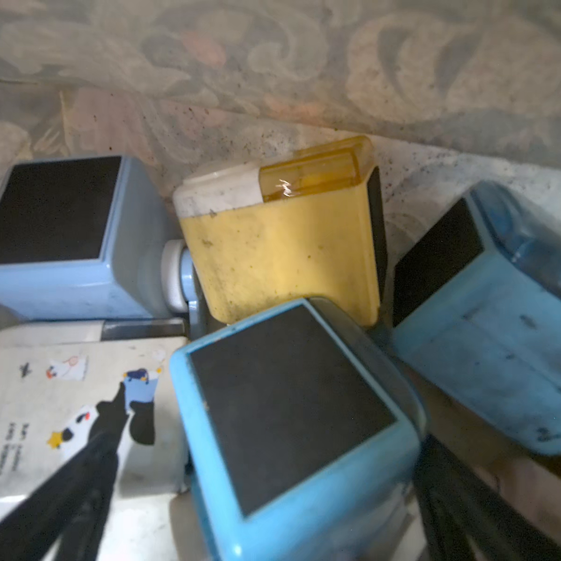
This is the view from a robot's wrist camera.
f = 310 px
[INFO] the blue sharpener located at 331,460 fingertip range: 1.3 inches
